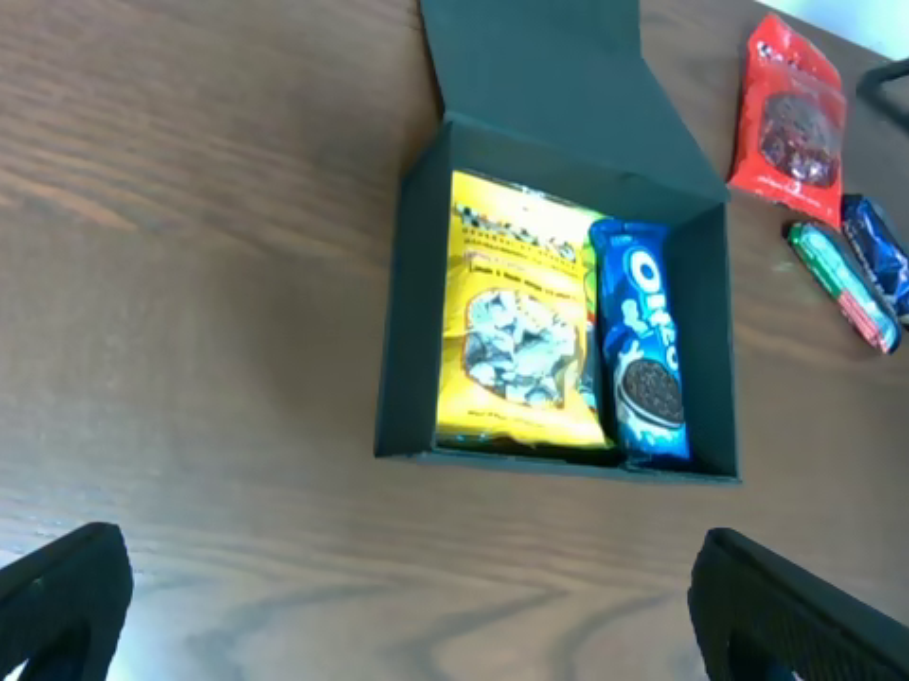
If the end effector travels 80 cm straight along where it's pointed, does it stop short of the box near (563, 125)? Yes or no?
no
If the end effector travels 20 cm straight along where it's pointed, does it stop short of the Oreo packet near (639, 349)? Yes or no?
yes
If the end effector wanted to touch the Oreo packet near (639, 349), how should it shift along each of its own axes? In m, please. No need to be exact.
right 0.15 m, down 0.10 m, forward 0.28 m
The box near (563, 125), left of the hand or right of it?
right
